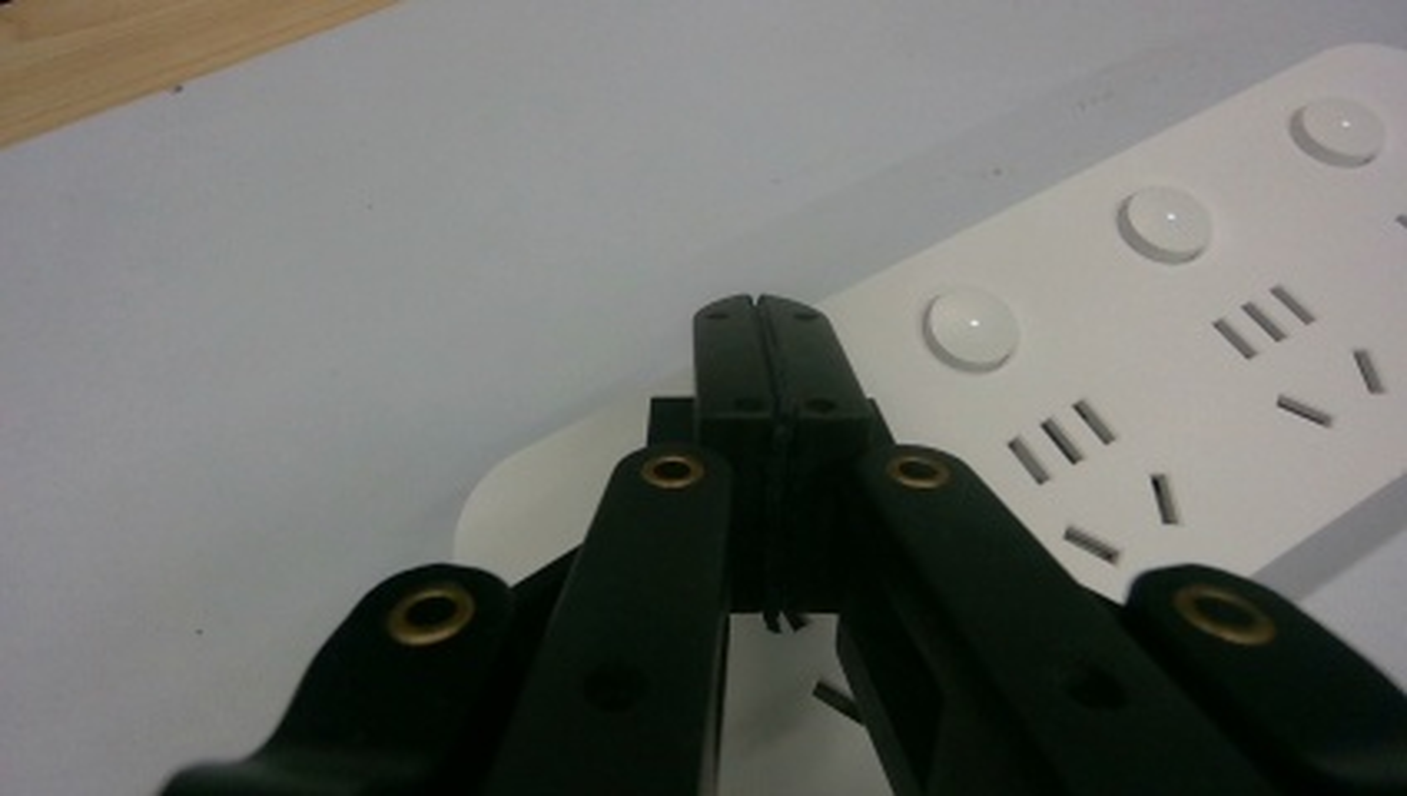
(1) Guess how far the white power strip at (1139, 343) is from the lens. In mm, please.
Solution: In camera coordinates, the white power strip at (1139, 343) has a depth of 117 mm.
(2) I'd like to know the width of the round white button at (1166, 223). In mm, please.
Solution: To grasp the round white button at (1166, 223), the gripper must open about 15 mm.
